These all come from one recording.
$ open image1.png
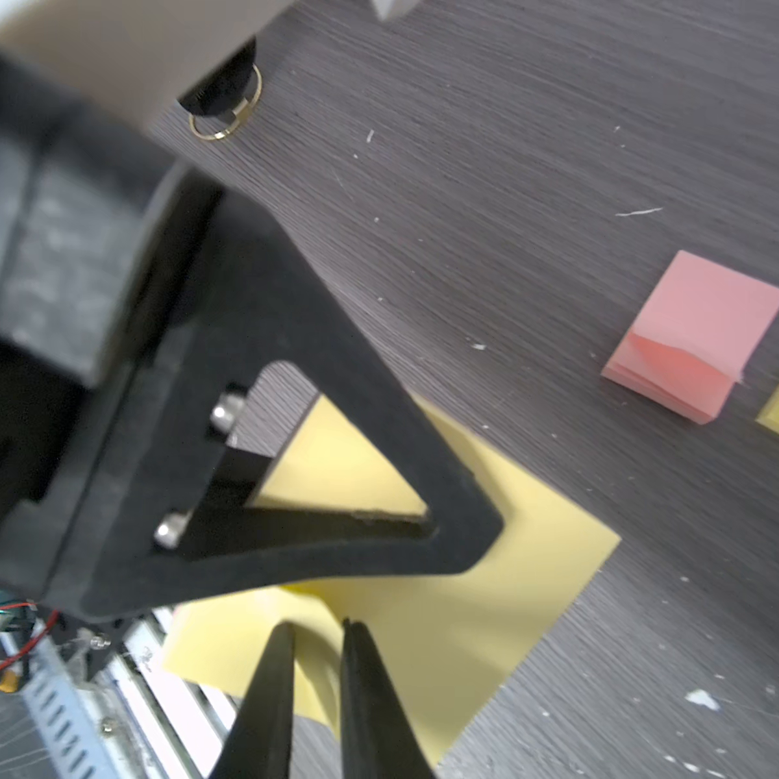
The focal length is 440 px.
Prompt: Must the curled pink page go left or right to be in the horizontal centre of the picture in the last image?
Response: left

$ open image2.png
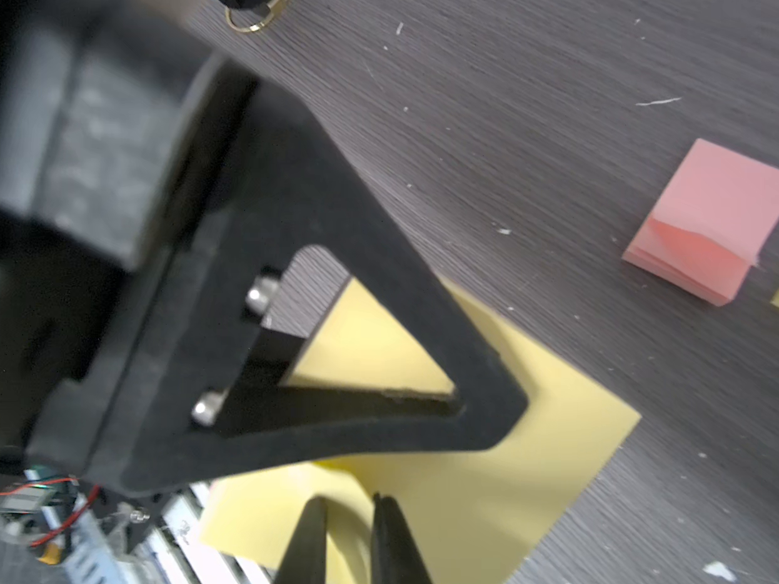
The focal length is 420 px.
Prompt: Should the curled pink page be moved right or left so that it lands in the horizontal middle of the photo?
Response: left

